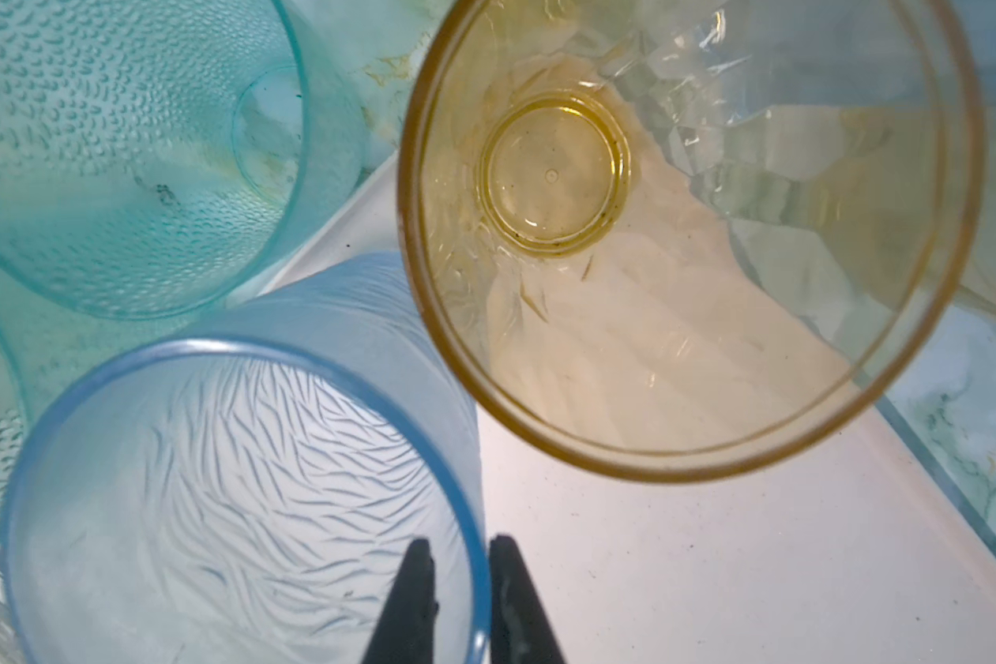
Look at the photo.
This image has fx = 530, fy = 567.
lateral correction for the tray at (x=723, y=583) ... right
the tray at (x=723, y=583) along-axis distance ahead of gripper (inches) ... 3.8
Cam view up-or-down from the gripper axis for the tray at (x=723, y=583) ... down
